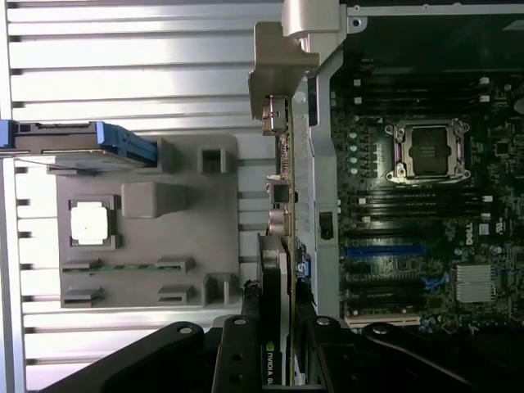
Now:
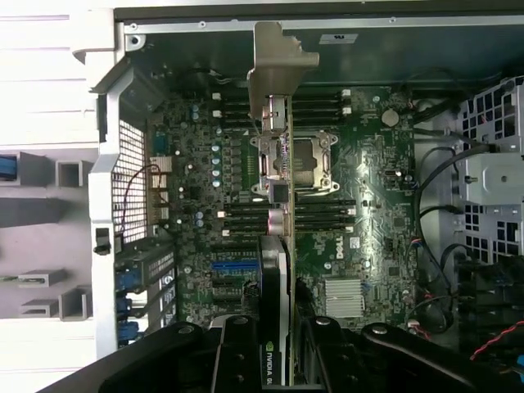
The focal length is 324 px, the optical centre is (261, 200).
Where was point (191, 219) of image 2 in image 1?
hidden
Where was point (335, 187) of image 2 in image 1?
[466, 175]
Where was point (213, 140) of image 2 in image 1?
[347, 127]
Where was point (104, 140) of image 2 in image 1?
[314, 123]
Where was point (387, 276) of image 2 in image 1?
[515, 262]
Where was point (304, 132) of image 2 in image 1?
[436, 120]
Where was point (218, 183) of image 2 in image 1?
[356, 170]
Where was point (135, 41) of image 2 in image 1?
[356, 23]
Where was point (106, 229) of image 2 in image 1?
[329, 213]
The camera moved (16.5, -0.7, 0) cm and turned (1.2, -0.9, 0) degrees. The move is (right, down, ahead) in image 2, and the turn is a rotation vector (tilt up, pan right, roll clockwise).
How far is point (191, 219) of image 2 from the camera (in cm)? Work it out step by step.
Match in image 1: hidden, so can't triangulate
Estimated depth ~ 37.9 cm
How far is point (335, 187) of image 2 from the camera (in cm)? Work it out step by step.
Match in image 1: (466, 175)
Lens distortion: small
Corrected for the turn = (466, 175) rotated by (-1.2, 0.9, 0) degrees = (473, 182)
Parallax in x = 473 - 335 = 138 px
Pixels from centre = 473 - 261 = 212 px
Depth = (focal length * move right - pixels from centre * move ahead) / parallax = (324 * 16.5 - 212 * 0) / 138 = (5346 - 0) / 138 = 5346 / 138 = 38.7 cm
